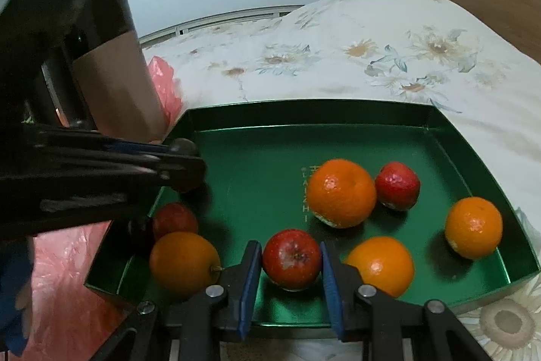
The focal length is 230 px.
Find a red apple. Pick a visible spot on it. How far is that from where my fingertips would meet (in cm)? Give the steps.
Where the fingertips would meet: pixel (291, 250), depth ≈ 12.9 cm
Red apple: pixel (291, 264), depth ≈ 9.8 cm
Forward = object depth - fingertip depth = 9.8 - 12.9 = -3.1 cm
Right of the fingertips ≈ 0.0 cm
Down from the fingertips ≈ -0.2 cm
Straight-line distance = √(forward² + right² + down²) = √((-3.1)² + 0.0² + (-0.2)²) = 3.1 cm
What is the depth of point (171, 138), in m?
0.215
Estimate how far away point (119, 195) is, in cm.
6.2
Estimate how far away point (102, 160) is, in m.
0.072
